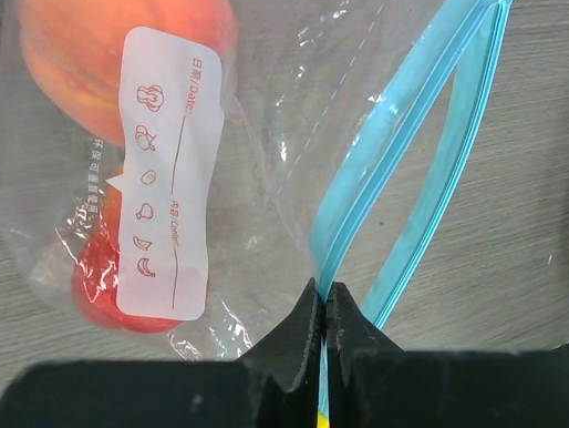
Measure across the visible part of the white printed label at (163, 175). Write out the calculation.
Physical size ~ 12.7 cm
Edges: (149, 316), (177, 37)
Apparent size = sqrt((177 - 149)**2 + (316 - 37)**2) = 280 px
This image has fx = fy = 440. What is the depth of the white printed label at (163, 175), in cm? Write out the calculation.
Distance = focal length * physical size / apparent size = 440 * 12.7 / 280 = 20.0 cm
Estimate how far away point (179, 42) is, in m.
0.191
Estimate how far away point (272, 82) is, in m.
0.241
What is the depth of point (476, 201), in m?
0.324
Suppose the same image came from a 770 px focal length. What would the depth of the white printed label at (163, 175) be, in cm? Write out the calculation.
Distance = focal length * physical size / apparent size = 770 * 12.7 / 280 = 34.9 cm
